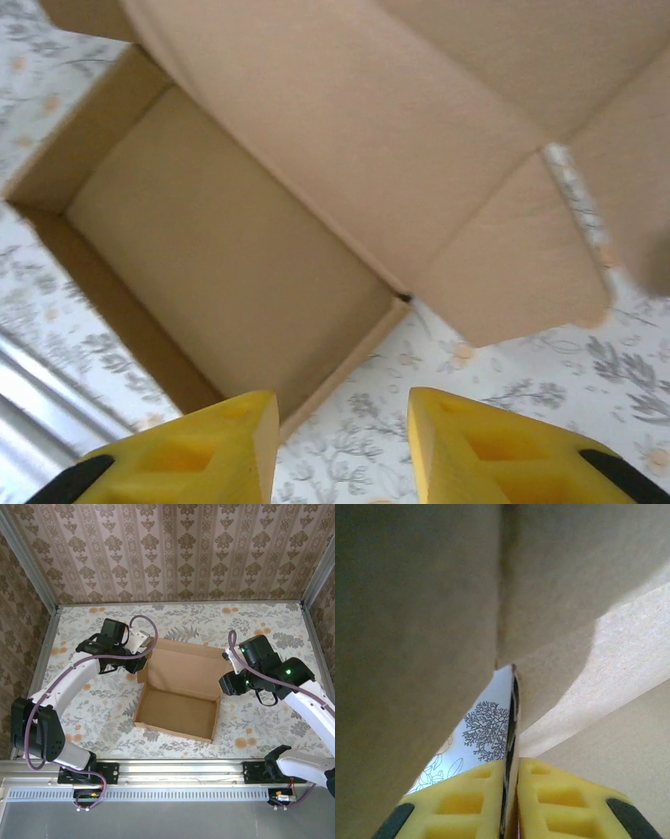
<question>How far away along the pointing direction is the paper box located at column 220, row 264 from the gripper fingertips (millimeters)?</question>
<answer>approx. 225 mm</answer>
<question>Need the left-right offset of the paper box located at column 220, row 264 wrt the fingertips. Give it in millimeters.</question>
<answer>left: 93 mm</answer>
